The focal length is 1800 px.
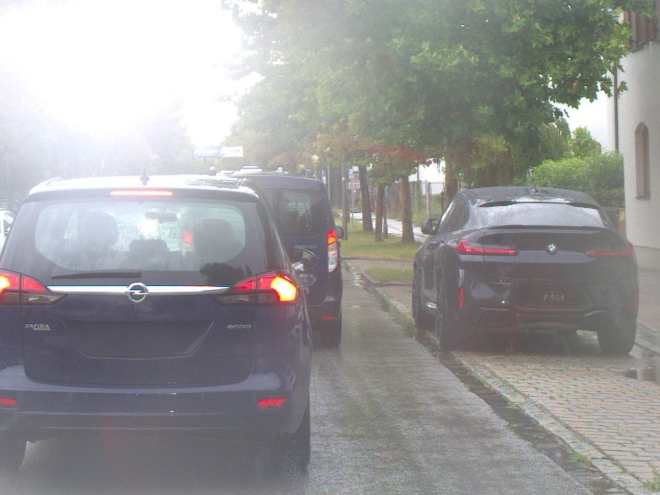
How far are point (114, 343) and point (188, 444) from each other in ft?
2.03

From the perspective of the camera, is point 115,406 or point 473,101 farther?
point 473,101

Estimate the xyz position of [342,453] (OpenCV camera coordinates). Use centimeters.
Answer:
(7, 122, 1077)

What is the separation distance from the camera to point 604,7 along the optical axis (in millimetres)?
28353

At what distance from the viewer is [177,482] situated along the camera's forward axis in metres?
8.92

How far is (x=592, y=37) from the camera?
28.9 metres

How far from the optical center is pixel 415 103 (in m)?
29.9

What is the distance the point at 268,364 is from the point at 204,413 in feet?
1.31

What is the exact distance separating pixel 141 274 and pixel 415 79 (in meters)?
21.1

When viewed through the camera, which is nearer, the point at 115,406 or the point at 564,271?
the point at 115,406

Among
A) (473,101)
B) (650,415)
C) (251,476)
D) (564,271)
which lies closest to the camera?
(251,476)

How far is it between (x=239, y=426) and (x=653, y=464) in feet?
9.36

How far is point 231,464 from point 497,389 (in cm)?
592

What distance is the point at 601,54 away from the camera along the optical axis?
28.5m

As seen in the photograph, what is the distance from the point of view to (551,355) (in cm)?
1755

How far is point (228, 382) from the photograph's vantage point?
893 centimetres

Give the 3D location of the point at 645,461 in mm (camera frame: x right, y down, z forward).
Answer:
(1866, 1258, 10744)

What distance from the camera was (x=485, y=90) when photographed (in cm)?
2901

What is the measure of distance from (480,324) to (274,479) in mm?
8120

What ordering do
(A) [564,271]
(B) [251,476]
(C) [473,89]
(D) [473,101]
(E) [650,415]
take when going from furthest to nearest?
1. (D) [473,101]
2. (C) [473,89]
3. (A) [564,271]
4. (E) [650,415]
5. (B) [251,476]

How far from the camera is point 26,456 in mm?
8849

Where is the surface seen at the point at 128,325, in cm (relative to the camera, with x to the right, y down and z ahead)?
(-101, 39, 898)
